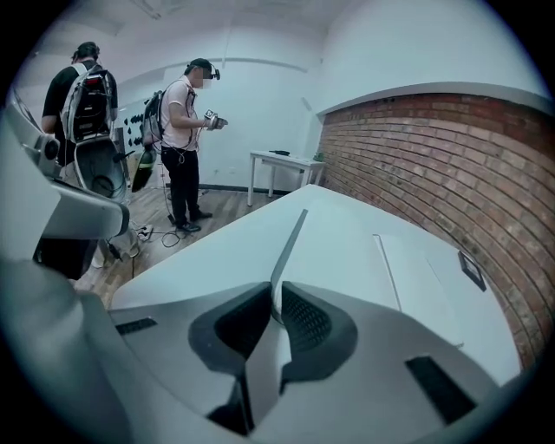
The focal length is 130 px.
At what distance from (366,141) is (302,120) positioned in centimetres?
121.5

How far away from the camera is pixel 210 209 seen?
1.636 metres

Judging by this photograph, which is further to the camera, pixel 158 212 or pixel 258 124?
pixel 258 124

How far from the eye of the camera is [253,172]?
1.610m

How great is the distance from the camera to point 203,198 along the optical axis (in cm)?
184.5

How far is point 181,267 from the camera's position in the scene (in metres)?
0.129

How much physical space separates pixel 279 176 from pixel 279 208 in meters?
2.005

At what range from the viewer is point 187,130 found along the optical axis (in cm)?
78.0

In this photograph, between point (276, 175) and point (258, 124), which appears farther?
point (276, 175)

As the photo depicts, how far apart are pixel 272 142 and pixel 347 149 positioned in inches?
45.14

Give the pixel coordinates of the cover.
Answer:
(290, 246)

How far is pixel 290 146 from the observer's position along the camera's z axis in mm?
1878

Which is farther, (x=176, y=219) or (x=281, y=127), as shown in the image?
(x=281, y=127)

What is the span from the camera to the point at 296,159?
122.1 cm

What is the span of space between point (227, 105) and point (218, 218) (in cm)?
166.5

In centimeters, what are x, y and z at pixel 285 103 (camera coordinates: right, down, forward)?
(11.7, -169.0, 155.2)

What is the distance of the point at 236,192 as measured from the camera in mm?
2161

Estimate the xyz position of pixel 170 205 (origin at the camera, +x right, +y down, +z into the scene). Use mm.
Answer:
(-1530, -190, 1549)
